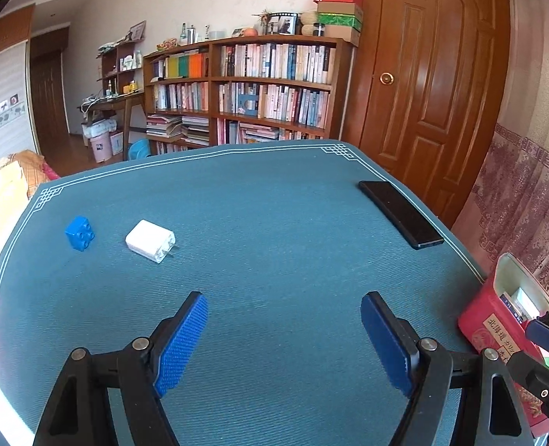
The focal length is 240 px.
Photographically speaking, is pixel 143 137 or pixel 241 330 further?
pixel 143 137

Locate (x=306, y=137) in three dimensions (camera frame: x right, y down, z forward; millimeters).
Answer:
(179, -488, 1288)

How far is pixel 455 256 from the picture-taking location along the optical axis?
286 millimetres

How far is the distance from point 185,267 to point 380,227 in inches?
10.29

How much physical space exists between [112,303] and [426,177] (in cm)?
147.8

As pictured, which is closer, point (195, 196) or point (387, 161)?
point (195, 196)

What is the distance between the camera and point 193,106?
154.5cm

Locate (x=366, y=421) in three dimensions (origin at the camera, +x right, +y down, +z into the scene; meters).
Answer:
(0.072, 0.158, 0.131)

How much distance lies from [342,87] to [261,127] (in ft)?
1.744

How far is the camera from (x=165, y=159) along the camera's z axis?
17.31 inches

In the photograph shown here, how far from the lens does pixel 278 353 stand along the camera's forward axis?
0.181m

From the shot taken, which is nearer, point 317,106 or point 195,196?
point 195,196

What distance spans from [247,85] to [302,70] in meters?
0.366

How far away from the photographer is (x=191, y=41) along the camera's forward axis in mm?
1254

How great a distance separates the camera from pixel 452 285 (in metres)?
0.240

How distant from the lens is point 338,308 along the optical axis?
21.7 centimetres

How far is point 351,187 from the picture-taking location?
1.311 feet

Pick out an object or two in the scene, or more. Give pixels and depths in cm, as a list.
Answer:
- white charger (150, 241): 23.7 cm
- table (287, 213): 32.6 cm
